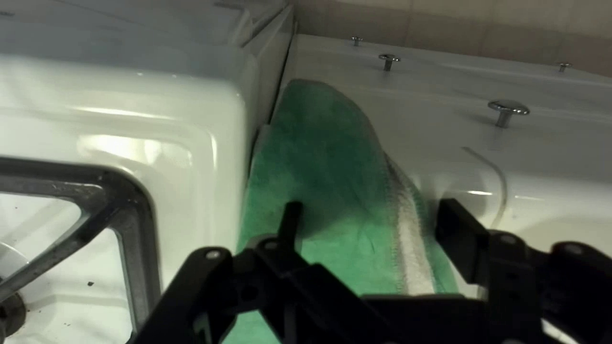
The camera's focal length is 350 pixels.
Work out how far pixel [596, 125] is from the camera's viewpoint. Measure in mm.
Around 323 millimetres

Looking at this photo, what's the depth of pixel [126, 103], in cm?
Around 14.3 centimetres

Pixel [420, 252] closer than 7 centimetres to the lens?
No

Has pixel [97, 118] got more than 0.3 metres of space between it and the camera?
No

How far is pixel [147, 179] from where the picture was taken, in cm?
Around 16.0 centimetres

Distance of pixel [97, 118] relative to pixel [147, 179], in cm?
Around 3.3 centimetres

